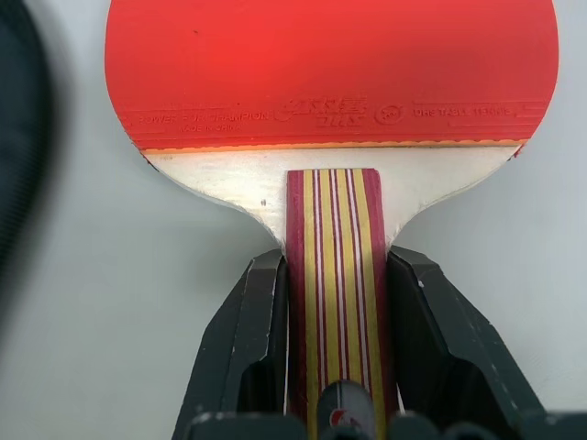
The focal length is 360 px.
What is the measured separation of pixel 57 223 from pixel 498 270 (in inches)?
5.66

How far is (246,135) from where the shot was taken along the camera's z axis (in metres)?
0.103

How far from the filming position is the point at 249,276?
0.254 ft

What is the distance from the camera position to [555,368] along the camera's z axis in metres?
0.105

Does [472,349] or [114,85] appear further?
[114,85]

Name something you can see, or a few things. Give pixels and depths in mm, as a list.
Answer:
- handle (334, 275): 82 mm
- paddle (330, 69): 105 mm

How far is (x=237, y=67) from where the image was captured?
106 millimetres

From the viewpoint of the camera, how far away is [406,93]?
104 millimetres

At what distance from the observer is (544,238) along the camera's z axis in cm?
11.7

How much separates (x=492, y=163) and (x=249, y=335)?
0.278 ft

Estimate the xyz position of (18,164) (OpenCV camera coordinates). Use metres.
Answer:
(-0.089, -0.018, 0.118)

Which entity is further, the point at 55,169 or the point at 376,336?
the point at 55,169

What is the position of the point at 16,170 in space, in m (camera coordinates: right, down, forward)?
(-0.089, -0.016, 0.117)

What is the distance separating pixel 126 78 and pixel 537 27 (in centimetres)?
12.3

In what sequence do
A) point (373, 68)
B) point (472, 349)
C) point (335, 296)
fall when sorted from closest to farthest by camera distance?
point (472, 349) < point (335, 296) < point (373, 68)

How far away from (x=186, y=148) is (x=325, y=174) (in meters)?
0.040

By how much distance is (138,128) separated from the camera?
105 mm

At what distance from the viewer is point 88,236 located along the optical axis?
0.118 metres
